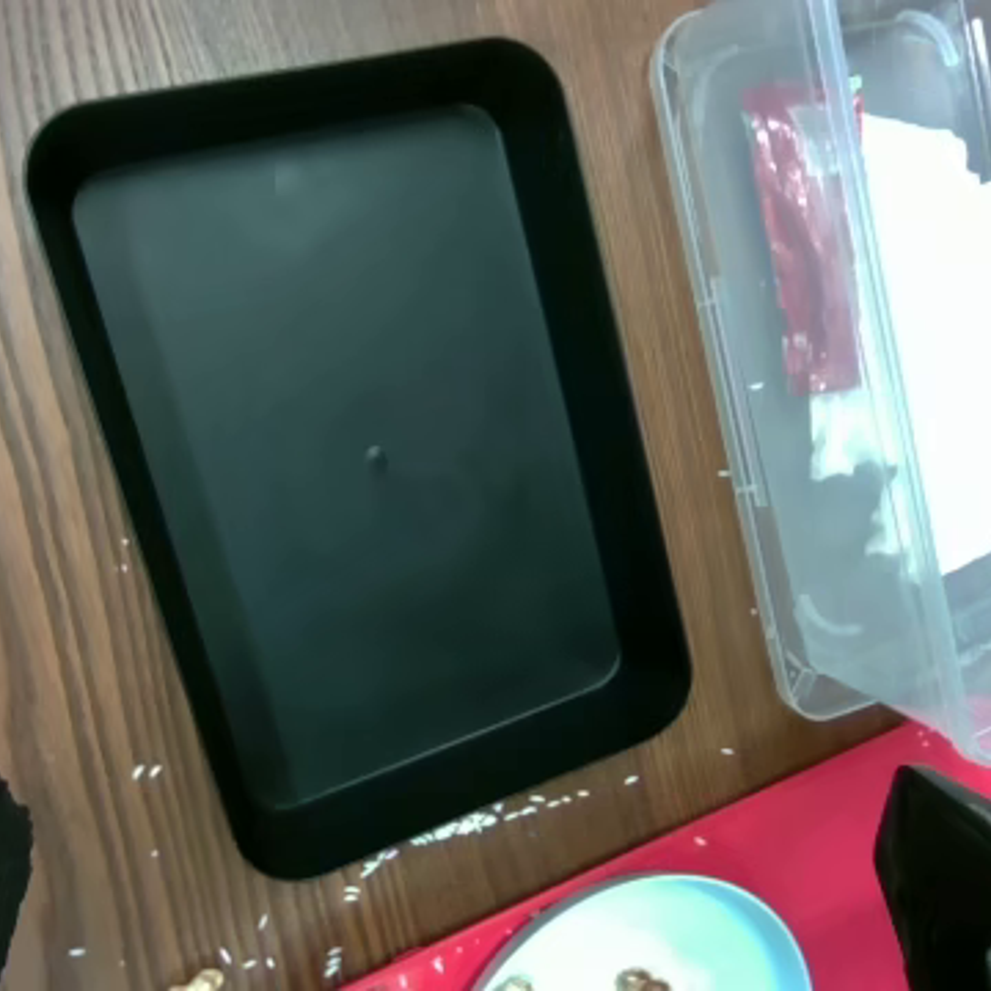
(1) When packing items in order from the camera's right side to its left side, would the gripper be packed after the red wrapper?
Solution: Yes.
(2) Turn this picture through a full turn: is the red wrapper then on the right or left of it?
Solution: Right.
